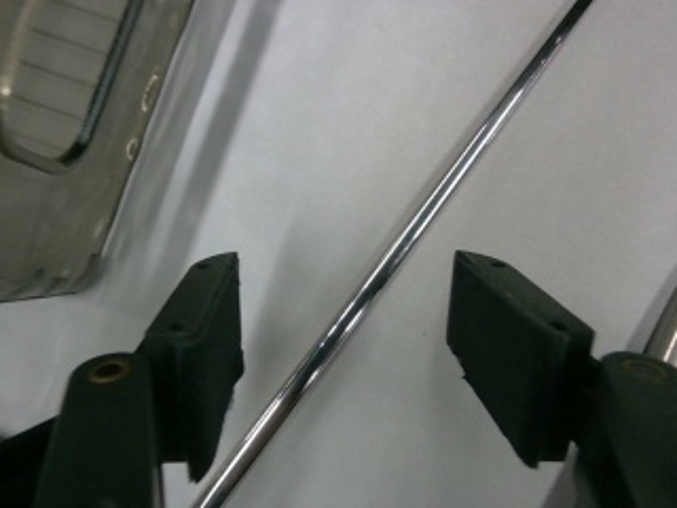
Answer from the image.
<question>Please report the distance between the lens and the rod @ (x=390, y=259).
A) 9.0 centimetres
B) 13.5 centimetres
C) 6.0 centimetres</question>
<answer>B</answer>
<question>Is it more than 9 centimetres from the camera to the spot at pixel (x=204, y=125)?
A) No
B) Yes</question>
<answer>B</answer>
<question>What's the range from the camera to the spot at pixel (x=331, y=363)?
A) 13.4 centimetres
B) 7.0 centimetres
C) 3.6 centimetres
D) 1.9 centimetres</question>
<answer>A</answer>
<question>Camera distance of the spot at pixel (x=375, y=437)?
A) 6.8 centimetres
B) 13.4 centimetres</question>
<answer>B</answer>
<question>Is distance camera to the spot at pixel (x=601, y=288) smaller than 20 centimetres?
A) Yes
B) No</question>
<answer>A</answer>
